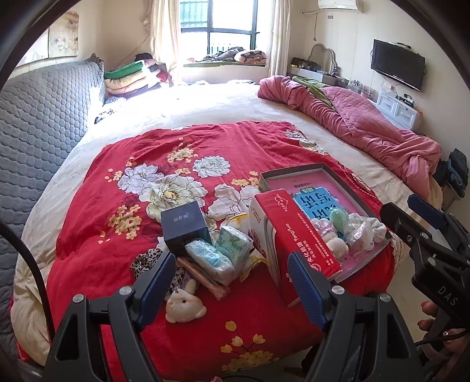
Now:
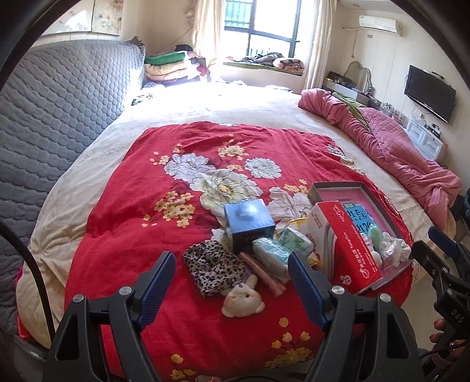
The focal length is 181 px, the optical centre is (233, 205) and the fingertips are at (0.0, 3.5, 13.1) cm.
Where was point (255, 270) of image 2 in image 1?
[193, 274]
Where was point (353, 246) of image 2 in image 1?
[298, 238]
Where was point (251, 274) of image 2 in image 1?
[190, 279]
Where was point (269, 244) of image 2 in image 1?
[200, 246]
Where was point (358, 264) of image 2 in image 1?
[305, 258]
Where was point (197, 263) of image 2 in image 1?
[141, 272]
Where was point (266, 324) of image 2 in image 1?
[212, 328]
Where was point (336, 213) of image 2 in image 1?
[278, 203]
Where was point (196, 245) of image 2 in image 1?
[141, 255]
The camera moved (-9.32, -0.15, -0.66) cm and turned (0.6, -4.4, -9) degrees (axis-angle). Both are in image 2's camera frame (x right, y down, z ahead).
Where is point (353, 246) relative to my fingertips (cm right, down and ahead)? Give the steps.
Match in image 1: (298, 238)
Lens distortion: too large to triangulate
Estimated depth ≈ 24.4 cm
Right of the camera ≈ 19.8 cm
Down from the camera ≈ 6.6 cm
Offset = (right, down, depth) - fingertips = (19.8, 6.6, 24.4) - (0.0, 3.5, 13.1) = (19.8, 3.1, 11.3) cm
Would closing now pinch that exact spot? no
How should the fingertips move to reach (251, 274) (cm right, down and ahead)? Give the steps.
Match in image 1: (190, 279)
Lens distortion: too large to triangulate
Estimated depth ≈ 27.3 cm
Right of the camera ≈ 2.8 cm
Down from the camera ≈ 11.0 cm
Offset = (right, down, depth) - fingertips = (2.8, 11.0, 27.3) - (0.0, 3.5, 13.1) = (2.8, 7.5, 14.2) cm
Would closing now pinch that exact spot? no
